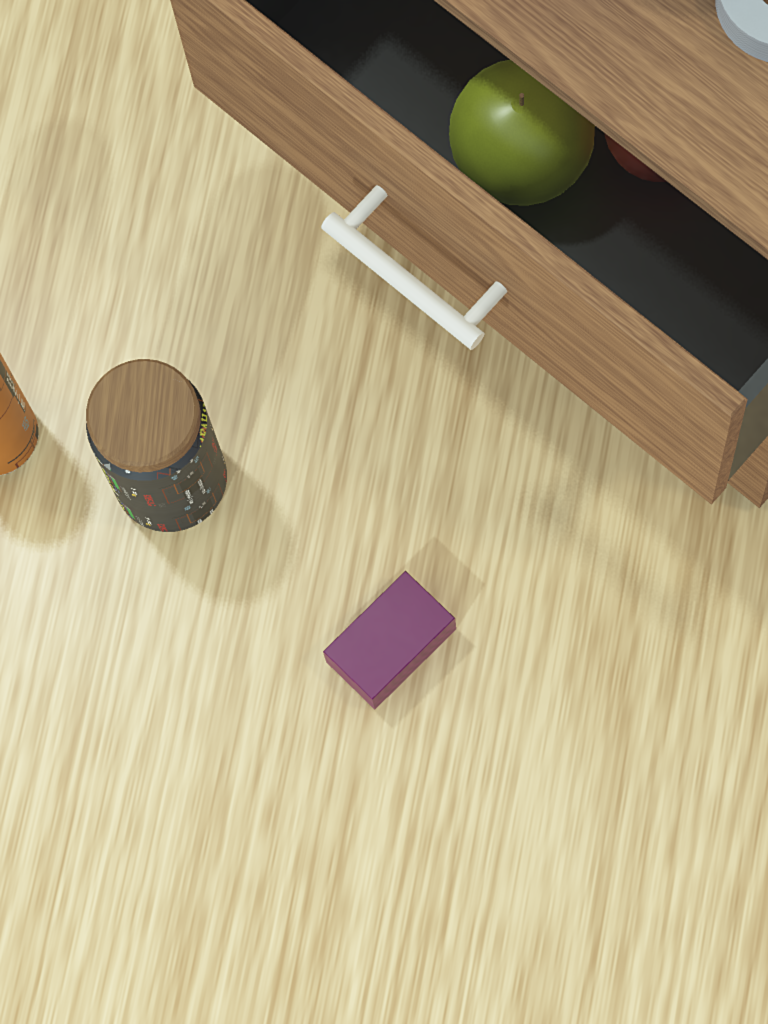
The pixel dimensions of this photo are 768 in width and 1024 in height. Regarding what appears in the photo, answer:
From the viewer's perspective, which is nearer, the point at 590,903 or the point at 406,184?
the point at 406,184

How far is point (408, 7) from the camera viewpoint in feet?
4.937

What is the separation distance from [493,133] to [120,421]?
0.861 ft

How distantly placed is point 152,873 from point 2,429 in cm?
26.8

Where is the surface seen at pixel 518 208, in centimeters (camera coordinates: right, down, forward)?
(7.3, -16.4, 146.8)

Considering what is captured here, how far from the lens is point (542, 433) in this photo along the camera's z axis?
161.4cm

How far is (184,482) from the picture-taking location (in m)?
1.526

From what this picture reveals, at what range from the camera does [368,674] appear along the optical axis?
61.01 inches

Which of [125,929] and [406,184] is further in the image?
[125,929]

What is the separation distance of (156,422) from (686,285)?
298 mm

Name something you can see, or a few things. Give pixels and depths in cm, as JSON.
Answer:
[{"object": "block", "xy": [390, 640], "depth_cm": 155.4}]

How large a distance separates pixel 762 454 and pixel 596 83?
0.275 metres

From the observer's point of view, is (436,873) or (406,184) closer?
(406,184)

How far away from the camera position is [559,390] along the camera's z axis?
1.621 meters

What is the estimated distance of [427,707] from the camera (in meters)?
1.571

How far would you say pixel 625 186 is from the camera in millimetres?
1468

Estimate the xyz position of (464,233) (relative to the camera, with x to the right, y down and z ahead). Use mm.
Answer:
(40, -138, 1352)

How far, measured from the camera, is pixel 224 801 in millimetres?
1562
